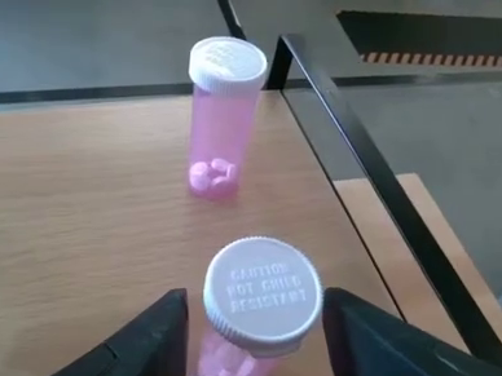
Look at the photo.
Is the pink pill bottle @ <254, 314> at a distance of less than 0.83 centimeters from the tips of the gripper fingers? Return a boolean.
false
